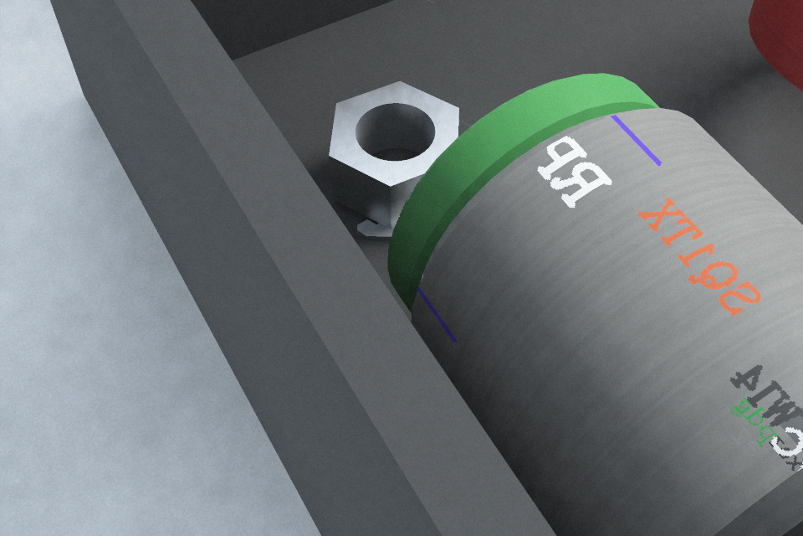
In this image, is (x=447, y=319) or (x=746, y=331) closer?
(x=746, y=331)

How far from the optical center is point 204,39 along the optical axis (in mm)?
195

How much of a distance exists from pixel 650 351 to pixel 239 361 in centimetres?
11.5

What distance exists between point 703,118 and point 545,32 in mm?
67

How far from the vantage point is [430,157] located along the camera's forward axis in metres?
0.303

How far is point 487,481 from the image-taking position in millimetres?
140

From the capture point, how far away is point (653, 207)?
0.206m

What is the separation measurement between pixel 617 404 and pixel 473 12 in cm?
22.1

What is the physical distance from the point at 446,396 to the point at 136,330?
0.172m

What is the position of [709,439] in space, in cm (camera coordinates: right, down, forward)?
(5.5, 3.1, 18.2)

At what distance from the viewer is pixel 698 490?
0.181 metres

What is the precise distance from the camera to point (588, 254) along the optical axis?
0.670 feet

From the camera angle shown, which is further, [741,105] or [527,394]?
[741,105]

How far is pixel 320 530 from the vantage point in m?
0.257

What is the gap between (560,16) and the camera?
1.233ft

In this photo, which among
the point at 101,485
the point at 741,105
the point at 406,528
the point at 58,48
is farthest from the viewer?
the point at 58,48

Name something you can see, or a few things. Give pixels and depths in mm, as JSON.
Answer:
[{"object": "nut", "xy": [381, 131], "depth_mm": 326}]

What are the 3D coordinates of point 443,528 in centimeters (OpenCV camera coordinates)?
(0.6, 3.5, 13.6)
